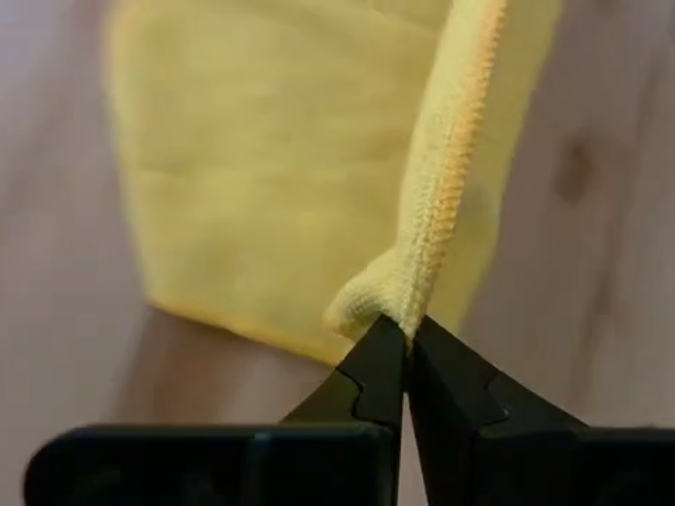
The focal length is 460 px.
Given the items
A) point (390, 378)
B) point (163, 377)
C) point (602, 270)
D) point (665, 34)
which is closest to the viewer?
point (390, 378)

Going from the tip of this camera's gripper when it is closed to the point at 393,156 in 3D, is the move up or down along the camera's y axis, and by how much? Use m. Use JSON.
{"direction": "up", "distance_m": 0.065}

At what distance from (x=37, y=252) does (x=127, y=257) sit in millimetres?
34

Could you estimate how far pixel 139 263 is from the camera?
193mm

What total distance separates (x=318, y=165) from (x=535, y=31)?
13.7cm

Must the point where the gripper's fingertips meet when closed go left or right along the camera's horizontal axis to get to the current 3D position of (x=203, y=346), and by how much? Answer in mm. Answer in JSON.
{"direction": "left", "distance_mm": 73}

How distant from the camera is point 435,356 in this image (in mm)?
79

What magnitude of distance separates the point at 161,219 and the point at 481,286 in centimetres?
14.4

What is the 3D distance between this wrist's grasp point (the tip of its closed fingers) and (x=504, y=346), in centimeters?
11.3

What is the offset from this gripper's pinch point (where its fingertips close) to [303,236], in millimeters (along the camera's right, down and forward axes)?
(-33, -27, 93)

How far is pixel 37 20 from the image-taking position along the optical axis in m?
0.204

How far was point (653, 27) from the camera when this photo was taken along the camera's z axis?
240 mm

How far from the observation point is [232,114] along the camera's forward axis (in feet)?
0.678

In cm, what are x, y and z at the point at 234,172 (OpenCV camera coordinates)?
(-4.5, -3.5, 20.3)

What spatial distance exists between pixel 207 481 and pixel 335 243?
16.8 cm

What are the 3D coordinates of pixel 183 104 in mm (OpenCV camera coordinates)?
(-67, -65, 205)

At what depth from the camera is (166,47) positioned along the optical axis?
0.208m

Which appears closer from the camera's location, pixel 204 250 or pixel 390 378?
pixel 390 378

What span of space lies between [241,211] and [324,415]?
0.151 metres

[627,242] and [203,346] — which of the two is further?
[627,242]

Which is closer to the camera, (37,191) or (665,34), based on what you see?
(37,191)

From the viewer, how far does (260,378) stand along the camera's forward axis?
19.0 centimetres

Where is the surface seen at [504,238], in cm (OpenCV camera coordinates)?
(7.9, -0.7, 21.1)

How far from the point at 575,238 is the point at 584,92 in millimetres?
79

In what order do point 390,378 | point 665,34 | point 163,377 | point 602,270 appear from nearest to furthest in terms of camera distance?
point 390,378
point 163,377
point 602,270
point 665,34

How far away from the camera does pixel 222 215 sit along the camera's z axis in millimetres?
199

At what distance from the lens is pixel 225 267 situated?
7.72 inches
